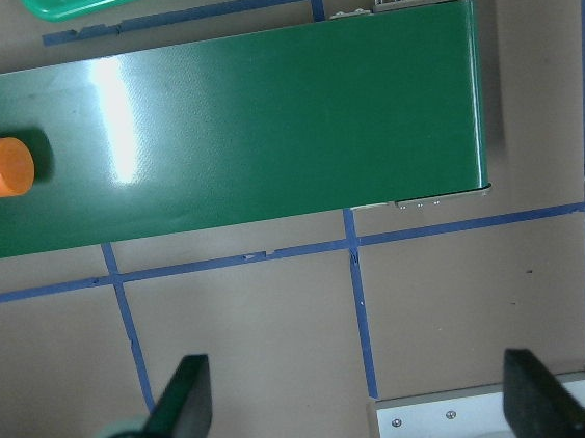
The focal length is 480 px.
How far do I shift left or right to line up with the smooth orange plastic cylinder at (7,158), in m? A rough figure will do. left by 0.25
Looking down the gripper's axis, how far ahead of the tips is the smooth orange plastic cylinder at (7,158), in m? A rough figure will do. 0.21
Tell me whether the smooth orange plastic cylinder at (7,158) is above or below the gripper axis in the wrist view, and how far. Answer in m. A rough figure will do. up by 0.06
